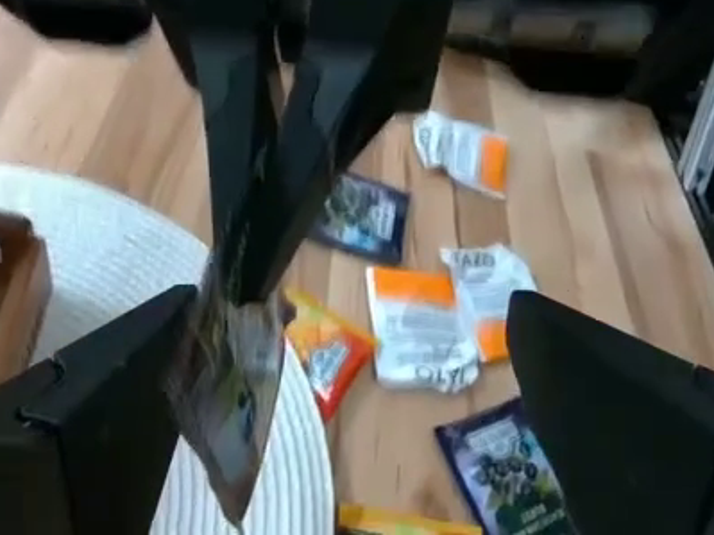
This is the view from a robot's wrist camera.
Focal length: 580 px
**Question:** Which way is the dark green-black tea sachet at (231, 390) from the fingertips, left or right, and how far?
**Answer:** Close to 0.027 meters left.

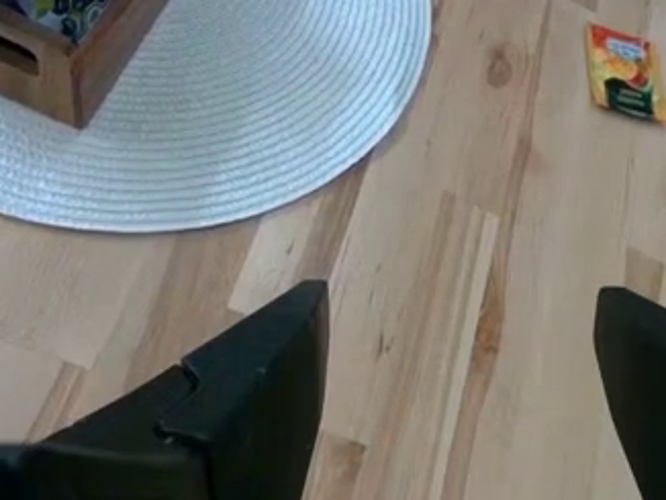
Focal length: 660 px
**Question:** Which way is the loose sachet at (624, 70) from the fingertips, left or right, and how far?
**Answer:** Close to 0.148 meters right.

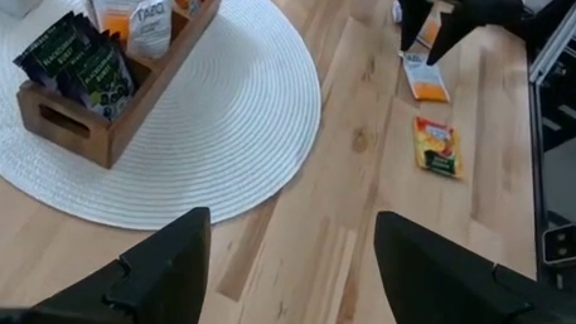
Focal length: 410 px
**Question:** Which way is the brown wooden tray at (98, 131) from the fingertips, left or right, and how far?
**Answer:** Close to 0.138 meters left.

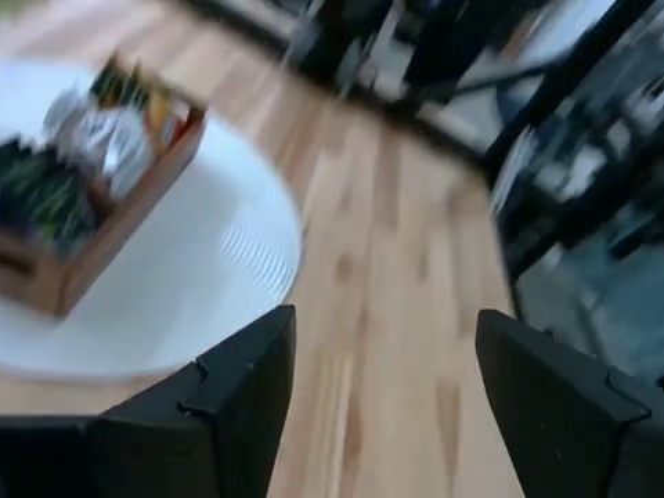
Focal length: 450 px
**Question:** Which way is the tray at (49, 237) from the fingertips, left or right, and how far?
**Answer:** Close to 0.215 meters left.

